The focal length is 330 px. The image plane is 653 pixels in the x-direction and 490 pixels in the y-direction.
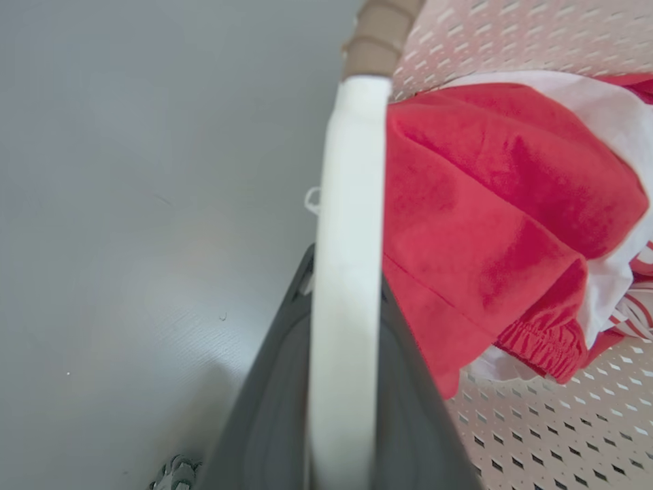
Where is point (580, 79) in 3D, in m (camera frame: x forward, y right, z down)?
(0.153, 0.122, -0.080)

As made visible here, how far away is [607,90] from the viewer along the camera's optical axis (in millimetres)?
147

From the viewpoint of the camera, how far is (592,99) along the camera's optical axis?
14.8cm

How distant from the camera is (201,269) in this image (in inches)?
9.74

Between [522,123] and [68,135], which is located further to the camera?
[68,135]

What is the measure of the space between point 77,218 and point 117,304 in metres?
0.07

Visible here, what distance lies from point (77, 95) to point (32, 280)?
0.14m

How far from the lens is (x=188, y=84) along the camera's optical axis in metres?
0.22

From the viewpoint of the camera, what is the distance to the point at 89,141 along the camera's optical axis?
22.5 centimetres

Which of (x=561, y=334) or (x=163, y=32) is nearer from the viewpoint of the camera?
(x=561, y=334)

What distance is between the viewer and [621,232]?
0.15 meters

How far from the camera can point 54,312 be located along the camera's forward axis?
0.809 feet

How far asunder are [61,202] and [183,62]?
0.14 m

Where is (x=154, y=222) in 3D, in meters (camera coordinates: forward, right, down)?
(0.232, -0.121, -0.016)

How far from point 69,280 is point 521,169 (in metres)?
0.30

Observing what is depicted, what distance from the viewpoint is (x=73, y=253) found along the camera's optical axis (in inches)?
9.39

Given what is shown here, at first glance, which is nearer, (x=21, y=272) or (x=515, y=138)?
(x=515, y=138)

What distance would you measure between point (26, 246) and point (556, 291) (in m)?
0.34

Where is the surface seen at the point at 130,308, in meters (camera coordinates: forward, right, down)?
(0.249, -0.147, 0.048)

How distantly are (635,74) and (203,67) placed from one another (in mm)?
257

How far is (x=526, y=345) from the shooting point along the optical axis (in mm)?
143
